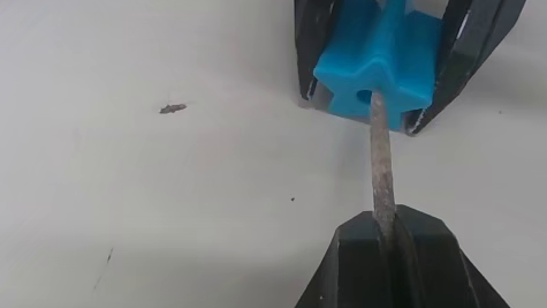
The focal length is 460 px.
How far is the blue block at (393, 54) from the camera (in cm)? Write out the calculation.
Physical span ≈ 2.9 cm
Edge pixels: (331, 38), (435, 65)
Apparent span = √((435 − 331)² + (65 − 38)²) = 107 px
Distance from the camera = focal length × physical span / apparent span = 460 × 2.9 / 107 = 12.5 cm
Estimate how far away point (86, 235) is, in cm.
11.6
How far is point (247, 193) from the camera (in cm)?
12.4
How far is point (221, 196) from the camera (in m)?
0.12
